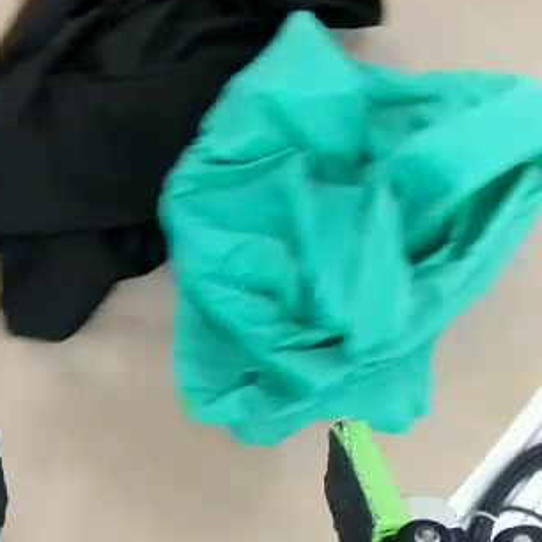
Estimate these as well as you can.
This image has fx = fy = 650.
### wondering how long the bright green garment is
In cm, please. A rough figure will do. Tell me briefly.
Somewhere around 23 centimetres.

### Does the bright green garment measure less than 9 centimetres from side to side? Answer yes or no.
no

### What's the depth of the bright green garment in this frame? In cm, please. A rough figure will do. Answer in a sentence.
The camera is 29 centimetres from the bright green garment.

